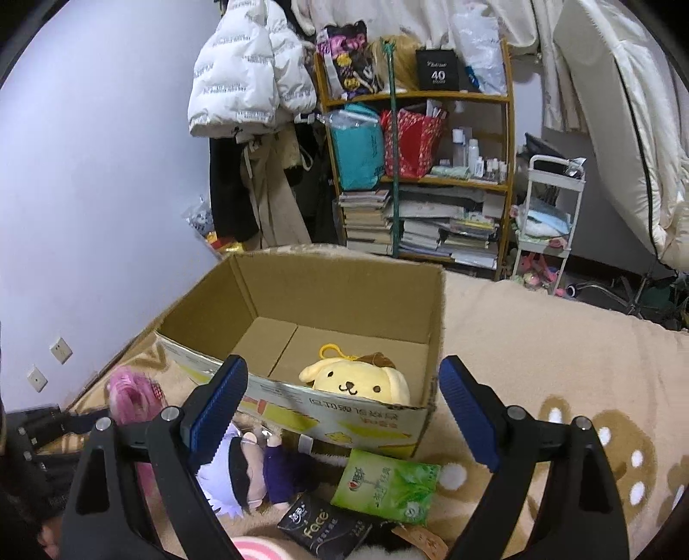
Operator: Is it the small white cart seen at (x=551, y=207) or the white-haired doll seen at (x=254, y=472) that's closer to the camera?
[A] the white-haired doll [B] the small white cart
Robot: [A]
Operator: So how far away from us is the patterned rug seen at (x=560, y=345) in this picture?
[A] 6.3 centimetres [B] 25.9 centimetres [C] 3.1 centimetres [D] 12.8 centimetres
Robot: [B]
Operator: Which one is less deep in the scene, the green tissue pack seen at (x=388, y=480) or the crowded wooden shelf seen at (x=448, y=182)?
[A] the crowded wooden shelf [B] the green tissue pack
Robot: [B]
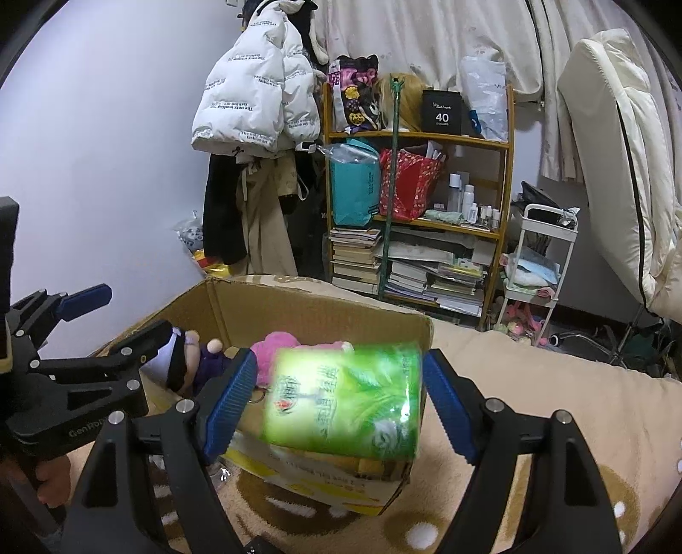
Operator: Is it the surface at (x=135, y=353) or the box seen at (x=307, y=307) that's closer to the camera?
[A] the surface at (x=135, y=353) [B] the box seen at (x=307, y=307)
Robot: [A]
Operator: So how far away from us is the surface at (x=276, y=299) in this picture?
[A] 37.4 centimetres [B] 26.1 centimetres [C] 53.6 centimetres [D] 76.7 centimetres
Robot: [B]
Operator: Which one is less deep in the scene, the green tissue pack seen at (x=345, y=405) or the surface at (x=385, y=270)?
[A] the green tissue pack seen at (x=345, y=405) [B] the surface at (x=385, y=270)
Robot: [A]
